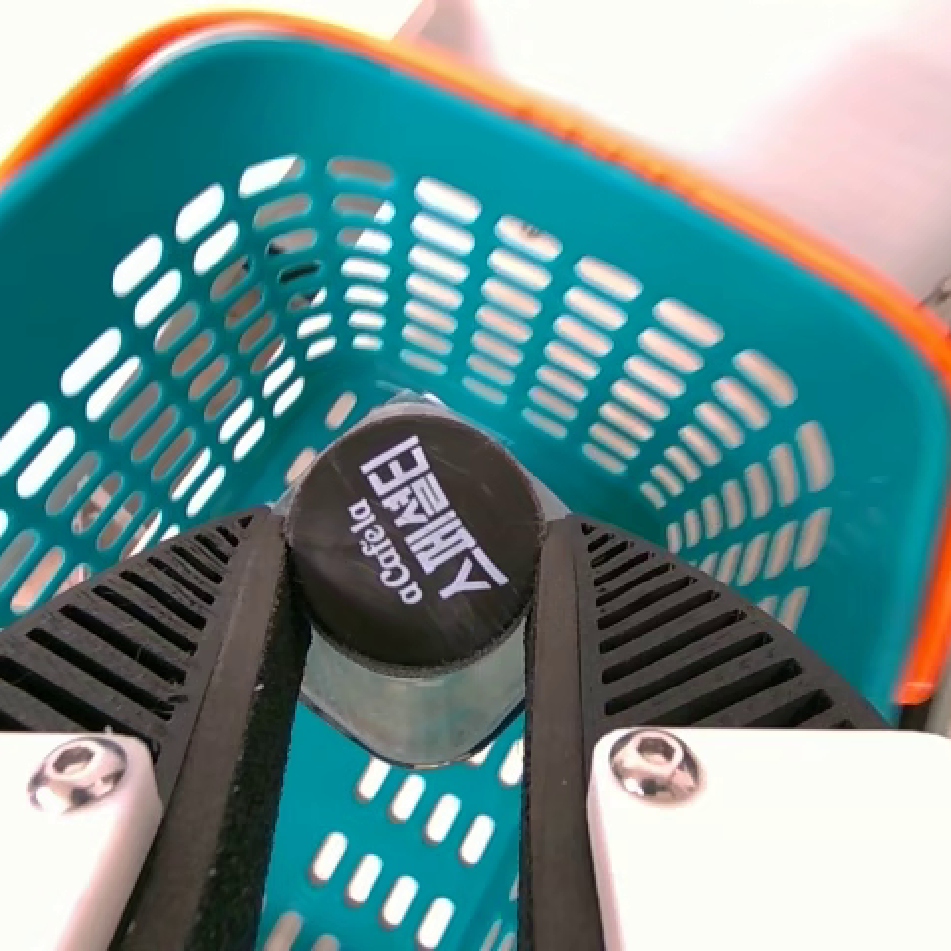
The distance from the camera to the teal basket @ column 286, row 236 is 312mm.
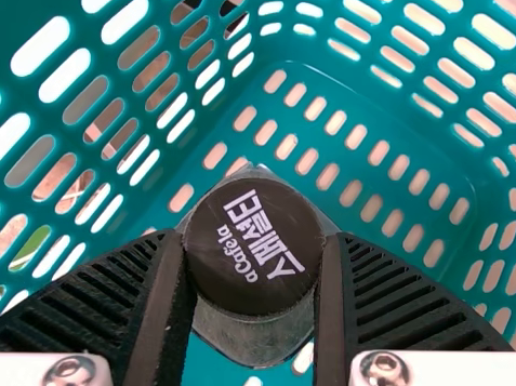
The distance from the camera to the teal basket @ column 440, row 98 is 274mm.
